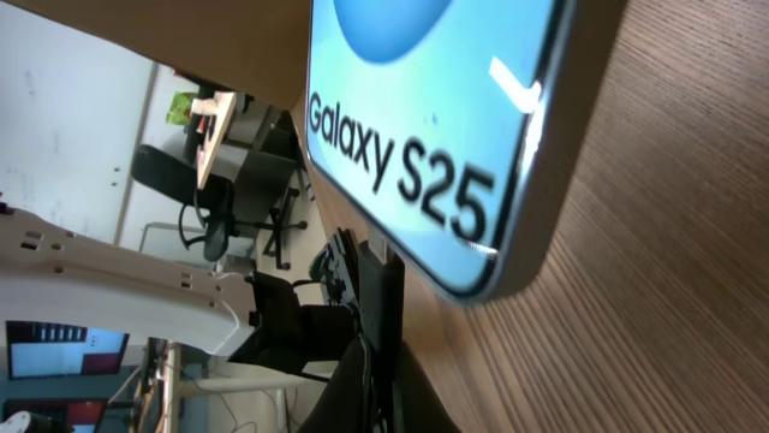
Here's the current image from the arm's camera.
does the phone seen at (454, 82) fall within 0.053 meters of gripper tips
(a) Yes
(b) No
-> b
